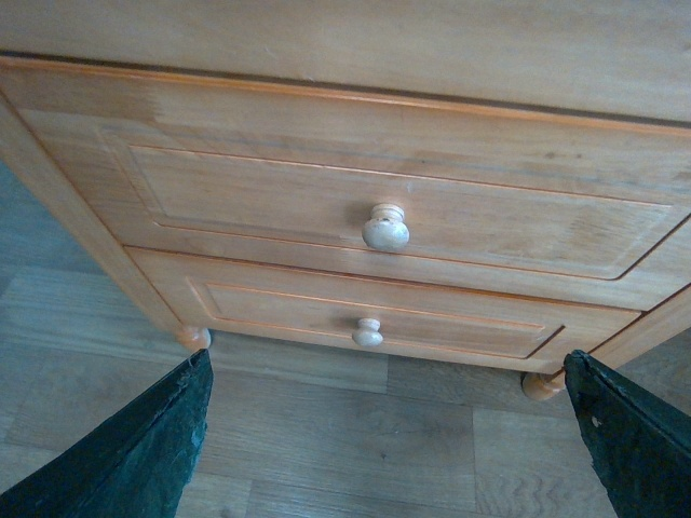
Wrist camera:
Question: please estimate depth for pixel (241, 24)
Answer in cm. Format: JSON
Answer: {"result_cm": 15.4}

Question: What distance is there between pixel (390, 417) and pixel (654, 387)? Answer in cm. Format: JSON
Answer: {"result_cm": 31.7}

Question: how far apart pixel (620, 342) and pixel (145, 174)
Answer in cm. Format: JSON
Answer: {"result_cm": 35.5}

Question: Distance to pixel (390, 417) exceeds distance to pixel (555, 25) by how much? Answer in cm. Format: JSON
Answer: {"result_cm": 35.8}

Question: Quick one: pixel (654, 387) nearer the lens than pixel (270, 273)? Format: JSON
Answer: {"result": false}

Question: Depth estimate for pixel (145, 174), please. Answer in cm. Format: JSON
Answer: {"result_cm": 23.4}

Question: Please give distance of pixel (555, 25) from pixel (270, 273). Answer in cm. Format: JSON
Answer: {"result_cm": 22.7}

